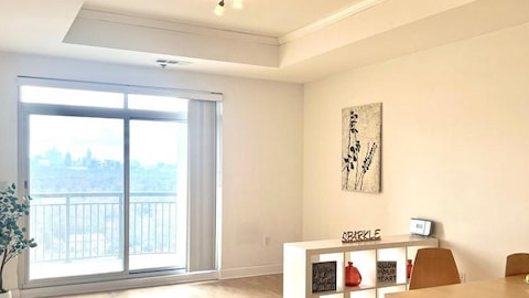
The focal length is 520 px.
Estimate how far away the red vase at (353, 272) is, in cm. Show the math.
Edge pixels: (351, 261), (351, 287)
Physical span ~ 22.0 cm
Span in pixels = 287 - 261 = 26 px
Depth = focal length * physical span / span in pixels = 520 * 22.0 / 26 = 440.0 cm
